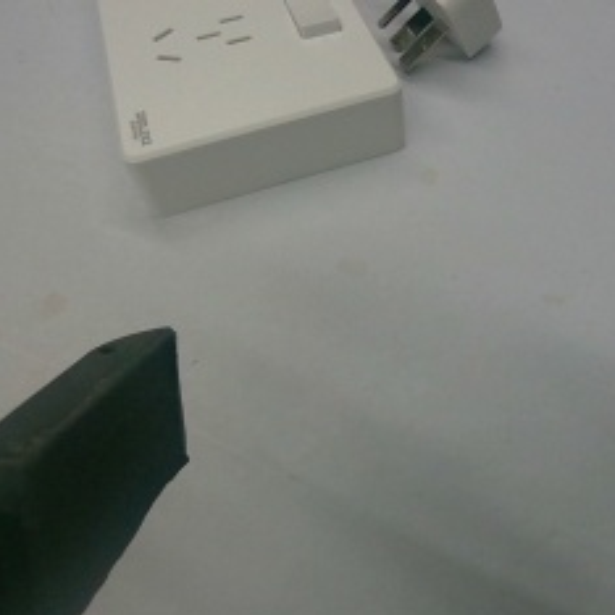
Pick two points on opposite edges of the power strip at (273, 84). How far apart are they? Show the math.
Actual size ≈ 8.4 cm
Opposite edges: (117, 110), (389, 66)
Apparent size = √((389 - 117)² + (110 - 66)²) = 276 px
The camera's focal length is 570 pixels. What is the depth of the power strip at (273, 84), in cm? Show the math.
Distance = focal length · actual size / apparent size = 570 · 8.4 / 276 = 17.3 cm
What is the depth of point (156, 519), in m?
0.13
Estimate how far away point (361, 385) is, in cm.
15.0
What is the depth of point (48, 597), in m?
0.06
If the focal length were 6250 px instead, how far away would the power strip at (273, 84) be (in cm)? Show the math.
Distance = focal length · actual size / apparent size = 6250 · 8.4 / 276 = 190.2 cm
